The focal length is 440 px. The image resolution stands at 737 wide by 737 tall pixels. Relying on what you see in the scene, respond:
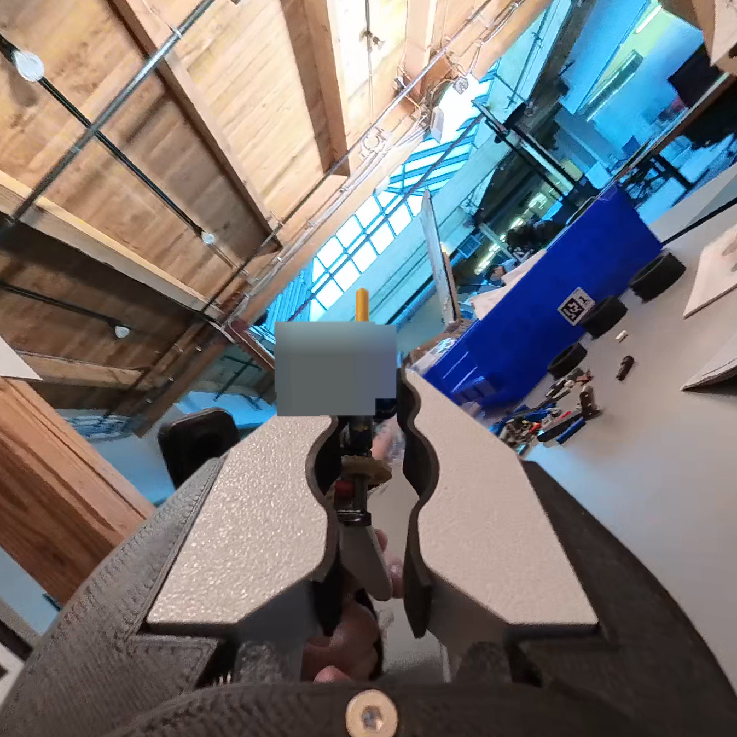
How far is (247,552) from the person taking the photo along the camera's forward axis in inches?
2.78

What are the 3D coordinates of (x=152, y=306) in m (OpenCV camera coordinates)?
(-2.267, -0.614, 4.745)

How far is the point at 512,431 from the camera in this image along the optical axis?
415mm

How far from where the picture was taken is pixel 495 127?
13.793 ft

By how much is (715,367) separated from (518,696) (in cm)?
23.4

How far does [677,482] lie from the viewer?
18.5 centimetres

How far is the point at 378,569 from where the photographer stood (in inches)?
7.08

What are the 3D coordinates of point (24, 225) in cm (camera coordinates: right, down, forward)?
(-227.7, -91.8, 306.1)

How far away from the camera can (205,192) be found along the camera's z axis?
14.165 feet

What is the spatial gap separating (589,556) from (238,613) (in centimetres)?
5.7

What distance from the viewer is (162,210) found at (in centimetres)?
402.4

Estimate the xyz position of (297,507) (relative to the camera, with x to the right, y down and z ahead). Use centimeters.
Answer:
(-1.3, 2.6, 8.0)

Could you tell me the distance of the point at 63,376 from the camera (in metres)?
3.973

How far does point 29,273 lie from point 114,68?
5.014ft

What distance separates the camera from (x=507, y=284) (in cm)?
74.8

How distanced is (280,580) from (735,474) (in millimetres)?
181
